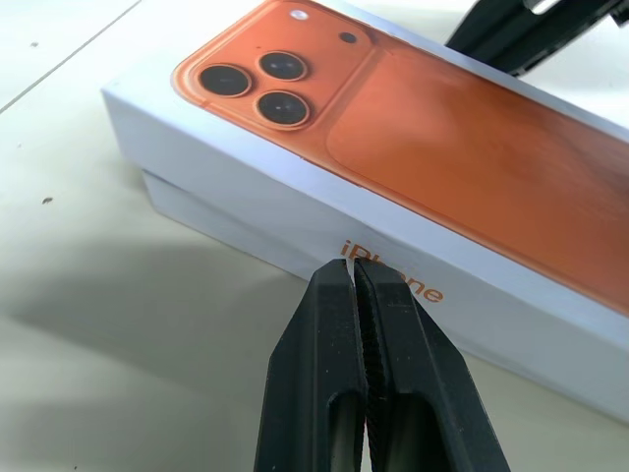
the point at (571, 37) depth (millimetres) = 134
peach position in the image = Not visible
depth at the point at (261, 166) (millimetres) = 88
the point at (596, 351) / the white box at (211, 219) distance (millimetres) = 105
